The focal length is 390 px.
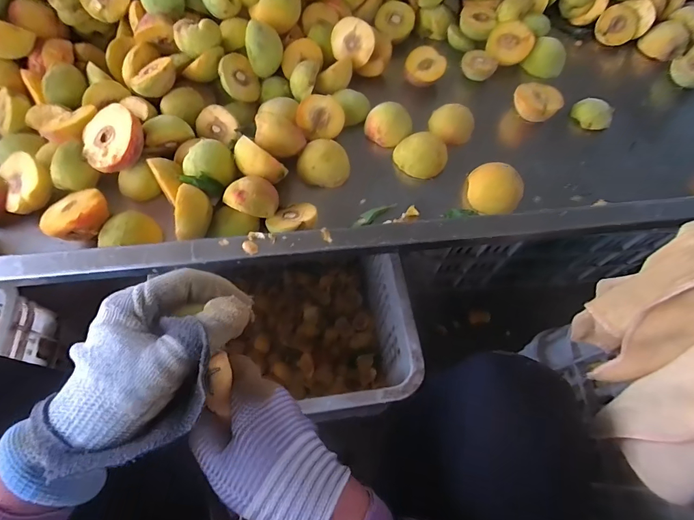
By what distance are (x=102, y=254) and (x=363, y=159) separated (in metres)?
0.323

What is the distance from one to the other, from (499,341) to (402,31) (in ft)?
1.958

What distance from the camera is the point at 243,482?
0.793ft

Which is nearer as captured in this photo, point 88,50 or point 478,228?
point 478,228

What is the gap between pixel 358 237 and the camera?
39.9cm

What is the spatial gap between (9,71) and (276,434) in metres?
0.586

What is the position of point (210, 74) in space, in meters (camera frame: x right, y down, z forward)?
(-0.178, -0.241, 0.506)

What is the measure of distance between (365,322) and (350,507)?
524 millimetres

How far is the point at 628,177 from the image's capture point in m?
0.497

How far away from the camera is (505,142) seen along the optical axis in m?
0.543

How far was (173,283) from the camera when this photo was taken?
0.814 feet

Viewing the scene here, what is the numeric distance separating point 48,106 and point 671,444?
700 mm

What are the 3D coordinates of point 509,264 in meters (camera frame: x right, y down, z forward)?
(0.314, 0.009, 0.757)

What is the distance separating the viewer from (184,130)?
460mm

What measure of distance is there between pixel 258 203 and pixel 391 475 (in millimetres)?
310

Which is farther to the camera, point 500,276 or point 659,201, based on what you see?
point 500,276

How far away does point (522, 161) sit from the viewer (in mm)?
522

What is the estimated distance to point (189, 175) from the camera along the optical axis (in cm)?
42.7

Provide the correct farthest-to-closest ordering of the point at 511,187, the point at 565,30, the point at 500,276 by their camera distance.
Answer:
the point at 500,276 > the point at 565,30 > the point at 511,187

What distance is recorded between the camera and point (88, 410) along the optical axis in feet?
0.692

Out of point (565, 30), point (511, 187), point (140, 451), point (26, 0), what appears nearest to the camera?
point (140, 451)

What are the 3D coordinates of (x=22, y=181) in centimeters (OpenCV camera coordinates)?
(-36.7, -8.9, 43.8)

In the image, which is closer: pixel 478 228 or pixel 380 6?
pixel 478 228
